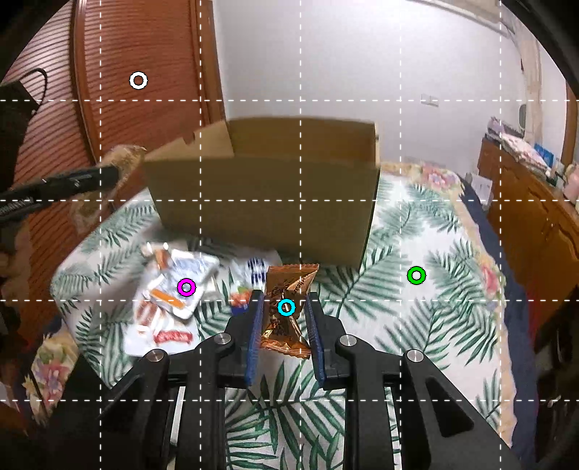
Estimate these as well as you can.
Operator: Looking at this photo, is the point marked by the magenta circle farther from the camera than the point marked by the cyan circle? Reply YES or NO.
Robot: YES
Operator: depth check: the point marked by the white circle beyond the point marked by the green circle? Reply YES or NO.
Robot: YES
